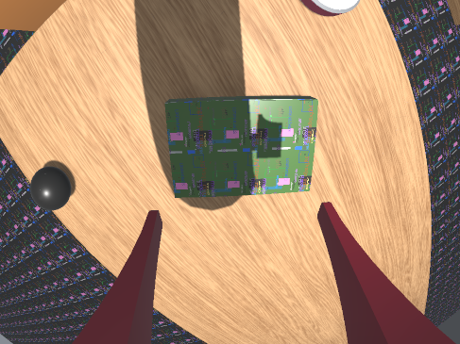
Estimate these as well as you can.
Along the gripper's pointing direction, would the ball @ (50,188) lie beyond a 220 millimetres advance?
no
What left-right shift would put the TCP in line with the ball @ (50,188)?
242 millimetres to the left to line up with the ball @ (50,188).
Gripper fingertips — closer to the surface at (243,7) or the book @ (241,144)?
Closest is the book @ (241,144).
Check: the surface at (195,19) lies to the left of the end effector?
yes
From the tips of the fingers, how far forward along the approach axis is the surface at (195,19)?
It's 241 millimetres.
